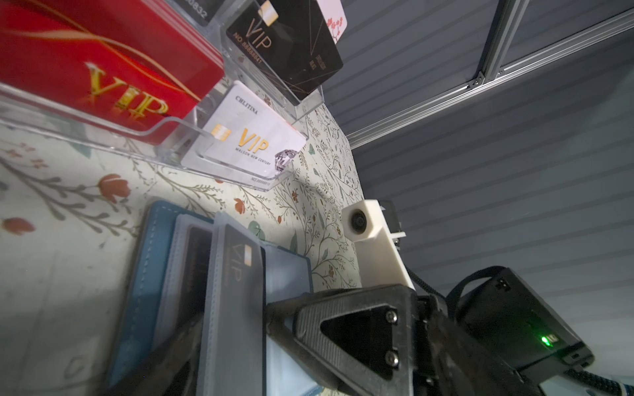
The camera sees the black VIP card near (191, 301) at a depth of 11.0cm.
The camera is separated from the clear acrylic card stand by 11.8cm.
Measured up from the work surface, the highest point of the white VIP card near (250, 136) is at 4.9cm.
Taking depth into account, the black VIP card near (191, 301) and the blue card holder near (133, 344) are 2.6cm apart.
